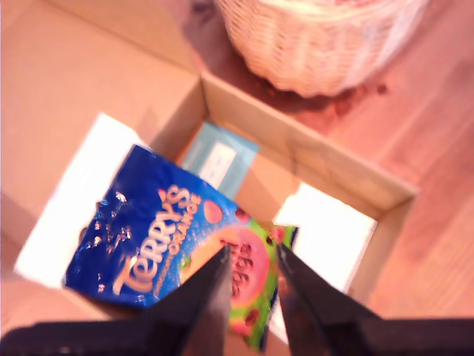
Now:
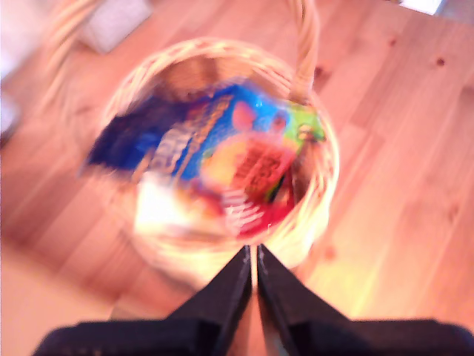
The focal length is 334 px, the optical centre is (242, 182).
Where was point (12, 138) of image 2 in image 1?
out of view
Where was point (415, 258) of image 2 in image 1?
[456, 108]
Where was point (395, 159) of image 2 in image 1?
[454, 24]
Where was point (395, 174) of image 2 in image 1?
[452, 36]
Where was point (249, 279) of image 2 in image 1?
on the gripper
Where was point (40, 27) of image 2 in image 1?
out of view
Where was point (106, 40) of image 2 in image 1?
out of view
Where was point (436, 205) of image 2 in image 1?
out of view
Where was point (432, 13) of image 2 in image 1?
out of view
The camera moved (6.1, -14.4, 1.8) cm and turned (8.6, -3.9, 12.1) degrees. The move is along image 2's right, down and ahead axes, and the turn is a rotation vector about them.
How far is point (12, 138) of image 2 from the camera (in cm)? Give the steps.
In image 1: out of view, so can't triangulate
Depth by eye ≈ 44.7 cm
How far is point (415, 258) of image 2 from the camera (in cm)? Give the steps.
In image 1: (456, 108)
Lens distortion: small
Without the rotation = (456, 108) rotated by (-8.6, 3.9, -12.1) degrees = (466, 111)
Disparity in y = 111 - 258 = -147 px
Pixels from centre = 111 - 182 = -71 px
Depth = (focal length × move down - pixels from centre × move ahead) / disparity = (334 × (-14.4) - (-71) × 1.8) / (-147) = (-4809.6 - (-127.8)) / (-147) = -4681.8 / (-147) = 31.8 cm
